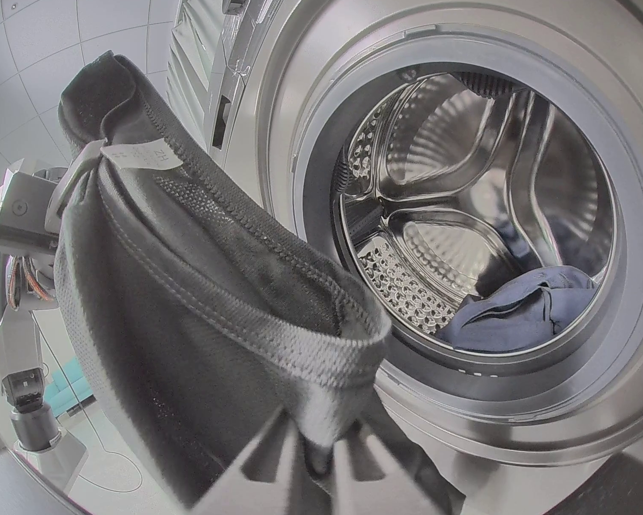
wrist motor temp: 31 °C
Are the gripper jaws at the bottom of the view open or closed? They look closed, pinching the edge of some fabric.
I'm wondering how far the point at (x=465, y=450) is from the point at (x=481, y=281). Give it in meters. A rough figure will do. roughly 0.34 metres
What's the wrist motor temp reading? 31 °C
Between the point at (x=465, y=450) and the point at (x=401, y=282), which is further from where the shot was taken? the point at (x=401, y=282)
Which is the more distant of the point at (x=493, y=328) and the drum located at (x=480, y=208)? the drum located at (x=480, y=208)
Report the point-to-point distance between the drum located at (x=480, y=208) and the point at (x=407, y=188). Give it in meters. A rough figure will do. roughly 0.16 metres
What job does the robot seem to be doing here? It seems to be moving laundry into or out of a washing machine.
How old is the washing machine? I can't tell its age from a photo.
